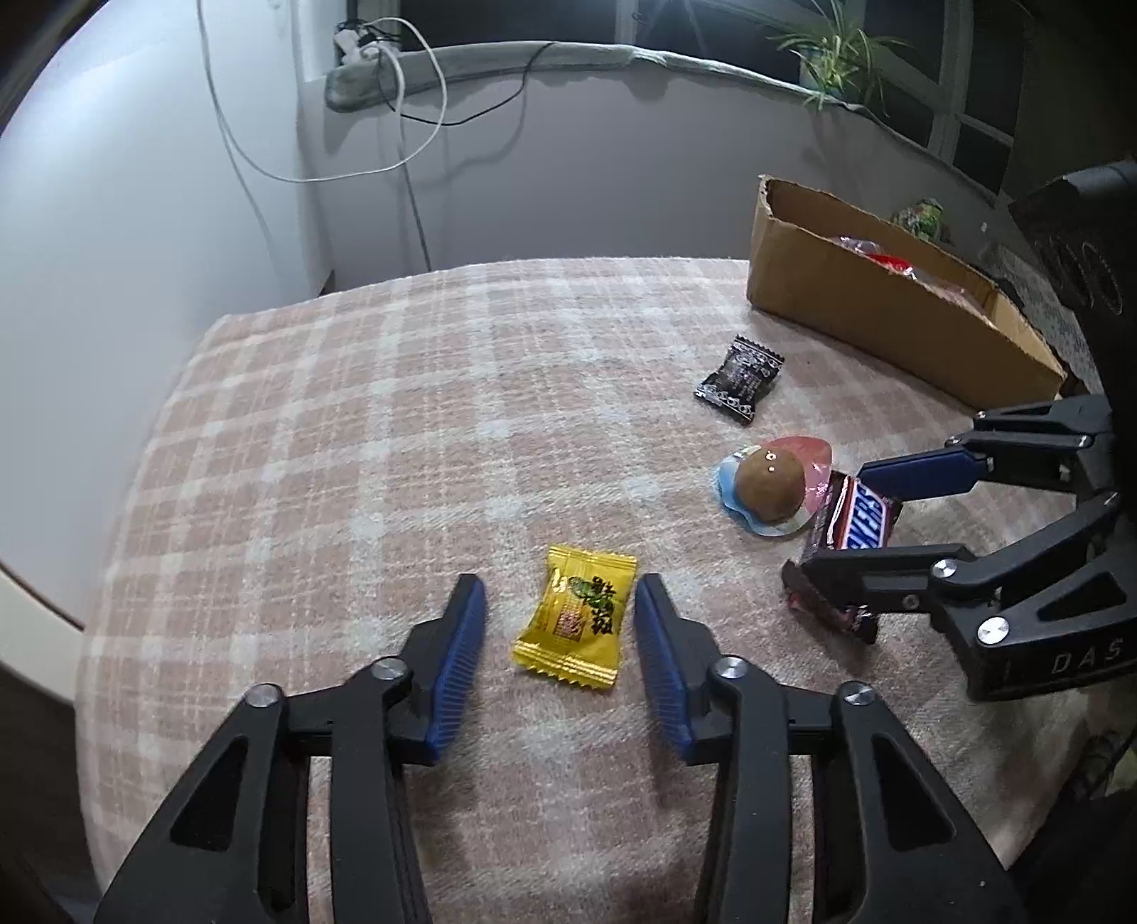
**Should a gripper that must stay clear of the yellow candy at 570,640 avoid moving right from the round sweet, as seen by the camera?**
no

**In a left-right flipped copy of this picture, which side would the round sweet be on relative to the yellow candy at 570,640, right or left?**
left

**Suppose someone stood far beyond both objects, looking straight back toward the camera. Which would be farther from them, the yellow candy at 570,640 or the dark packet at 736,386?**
the yellow candy

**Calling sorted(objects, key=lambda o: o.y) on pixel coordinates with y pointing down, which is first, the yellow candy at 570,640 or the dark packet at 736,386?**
the dark packet

